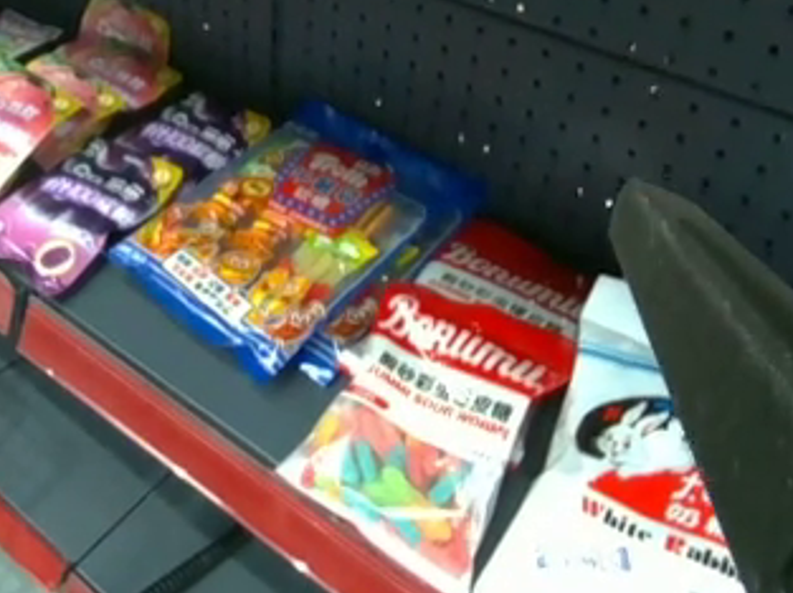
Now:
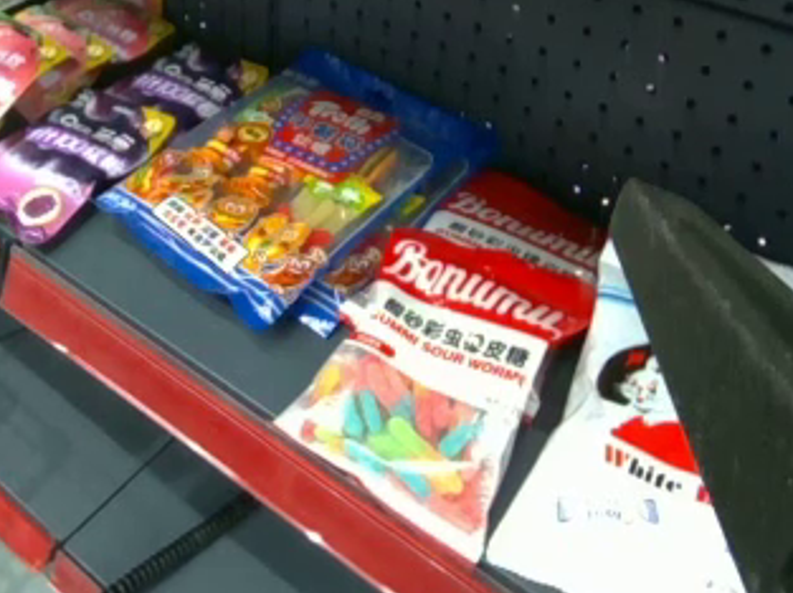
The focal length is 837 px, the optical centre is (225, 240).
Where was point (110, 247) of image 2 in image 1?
[122, 297]
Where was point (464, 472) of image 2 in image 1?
[453, 520]
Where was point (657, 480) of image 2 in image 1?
[629, 529]
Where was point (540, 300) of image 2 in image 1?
[525, 354]
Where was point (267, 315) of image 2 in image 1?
[270, 367]
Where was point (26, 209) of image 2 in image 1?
[43, 259]
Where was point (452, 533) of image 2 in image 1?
[441, 577]
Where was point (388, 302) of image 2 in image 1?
[383, 356]
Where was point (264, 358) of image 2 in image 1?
[267, 408]
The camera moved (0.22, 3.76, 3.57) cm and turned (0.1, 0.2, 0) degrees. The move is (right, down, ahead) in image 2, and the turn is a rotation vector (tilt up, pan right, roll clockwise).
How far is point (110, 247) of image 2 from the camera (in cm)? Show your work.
Match in image 1: (122, 297)
Lens distortion: small
Without the rotation = (122, 297) rotated by (-0.1, -0.2, 0) degrees = (119, 298)
Disparity in y = 298 − 247 = 51 px
Pixels from centre = 298 − 240 = 58 px
Depth = (focal length × move down − pixels from centre × move ahead) ÷ disparity = (837 × 3.76 − 58 × 3.57) ÷ 51 = (3147.12 − 207.06) ÷ 51 = 2940.06 ÷ 51 = 57.6 cm
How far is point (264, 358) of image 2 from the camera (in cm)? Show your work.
Match in image 1: (267, 408)
Lens distortion: small
Without the rotation = (267, 408) rotated by (-0.1, -0.2, 0) degrees = (264, 409)
Disparity in y = 409 − 358 = 51 px
Pixels from centre = 409 − 240 = 169 px
Depth = (focal length × move down − pixels from centre × move ahead) ÷ disparity = (837 × 3.76 − 169 × 3.57) ÷ 51 = (3147.12 − 603.33) ÷ 51 = 2543.79 ÷ 51 = 49.9 cm
